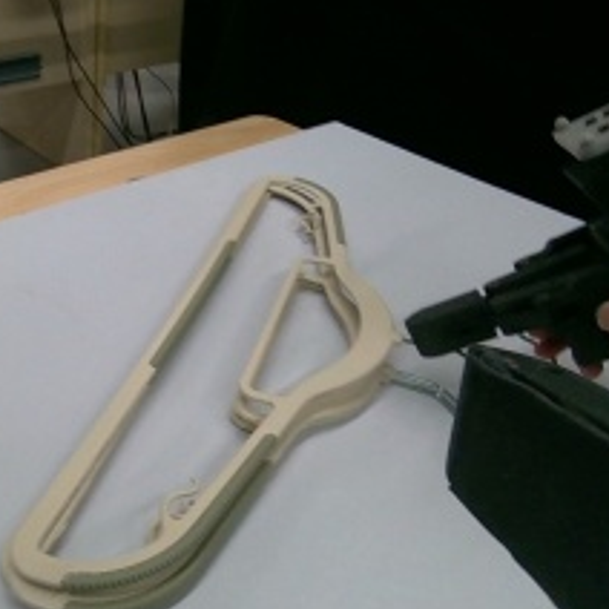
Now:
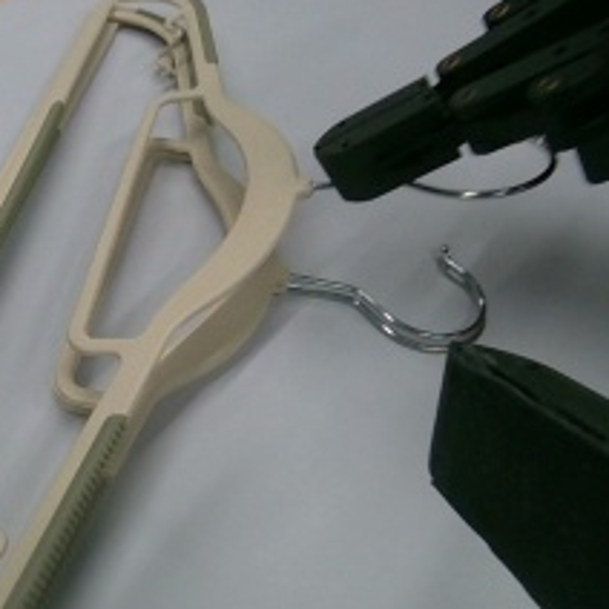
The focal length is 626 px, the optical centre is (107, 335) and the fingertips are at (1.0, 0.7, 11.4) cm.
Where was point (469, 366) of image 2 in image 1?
[490, 370]
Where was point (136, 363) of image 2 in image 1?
[284, 409]
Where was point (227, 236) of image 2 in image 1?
[349, 350]
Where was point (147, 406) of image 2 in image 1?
[292, 433]
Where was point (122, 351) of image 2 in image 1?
[275, 402]
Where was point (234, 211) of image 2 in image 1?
[355, 331]
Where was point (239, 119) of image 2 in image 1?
[358, 286]
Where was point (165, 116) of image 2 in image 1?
[306, 269]
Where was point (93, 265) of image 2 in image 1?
[258, 344]
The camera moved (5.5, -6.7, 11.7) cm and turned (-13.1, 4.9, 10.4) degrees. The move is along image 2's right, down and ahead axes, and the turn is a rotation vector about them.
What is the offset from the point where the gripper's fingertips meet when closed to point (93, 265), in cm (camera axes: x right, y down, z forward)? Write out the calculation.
Same point in image 1: (258, 344)
Lens distortion: small
With the camera's turn undone = (258, 344) rotated by (13.1, -4.9, -10.4) degrees = (192, 177)
Parallax in x = 192 - 93 = 99 px
Pixels from centre = 192 - 107 = 85 px
Depth = (focal length * move right - pixels from centre * move ahead) / parallax = (626 * 5.5 - 85 * 11.7) / 99 = (3443 - 994.5) / 99 = 2448.5 / 99 = 24.7 cm
Right of the camera = (x - centre x) * depth / focal length = (93 - 107) * 24.7 / 626 = -0.6 cm
Down from the camera = (y - centre y) * depth / focal length = (265 - 335) * 24.7 / 626 = -2.8 cm
Offset = (right, down, depth) - fingertips = (-0.6, -2.8, 24.7) - (1.0, 0.7, 11.4) = (-1.6, -3.5, 13.3) cm
Between the fingers? no
